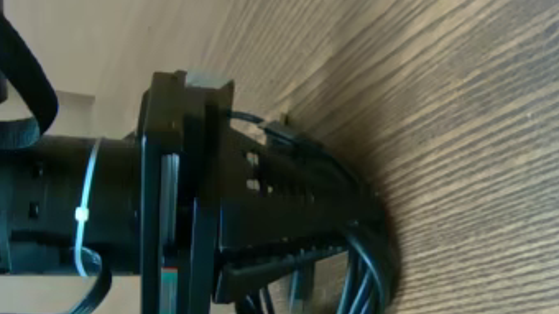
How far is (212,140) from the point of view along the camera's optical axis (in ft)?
0.71

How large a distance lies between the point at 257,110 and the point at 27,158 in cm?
19.9

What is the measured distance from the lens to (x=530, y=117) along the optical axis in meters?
0.18

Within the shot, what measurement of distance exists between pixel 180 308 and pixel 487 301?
12.1 centimetres

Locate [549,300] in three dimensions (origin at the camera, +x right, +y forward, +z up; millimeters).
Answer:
(90, 168, -48)

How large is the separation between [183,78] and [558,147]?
5.72 inches

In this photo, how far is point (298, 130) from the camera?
33.0cm

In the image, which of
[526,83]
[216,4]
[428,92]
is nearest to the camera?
[526,83]

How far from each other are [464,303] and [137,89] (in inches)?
24.36

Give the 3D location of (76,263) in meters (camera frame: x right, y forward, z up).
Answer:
(-0.077, 0.209, -0.041)

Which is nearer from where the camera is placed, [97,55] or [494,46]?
[494,46]

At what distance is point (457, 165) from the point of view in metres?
0.21

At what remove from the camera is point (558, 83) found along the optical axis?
0.17 meters

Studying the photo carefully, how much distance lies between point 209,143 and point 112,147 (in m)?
0.04

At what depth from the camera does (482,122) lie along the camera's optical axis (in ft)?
0.66

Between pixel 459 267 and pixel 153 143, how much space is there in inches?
4.94

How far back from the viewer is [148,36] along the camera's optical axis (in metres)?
0.71

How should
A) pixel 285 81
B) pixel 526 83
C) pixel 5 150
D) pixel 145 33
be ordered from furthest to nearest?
pixel 145 33 > pixel 285 81 > pixel 5 150 > pixel 526 83

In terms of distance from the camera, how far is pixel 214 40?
480 millimetres

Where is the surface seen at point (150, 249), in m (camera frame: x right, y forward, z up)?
(-0.048, 0.204, -0.035)

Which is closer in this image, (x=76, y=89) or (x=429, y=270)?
(x=429, y=270)

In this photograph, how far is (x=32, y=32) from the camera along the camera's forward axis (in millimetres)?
877
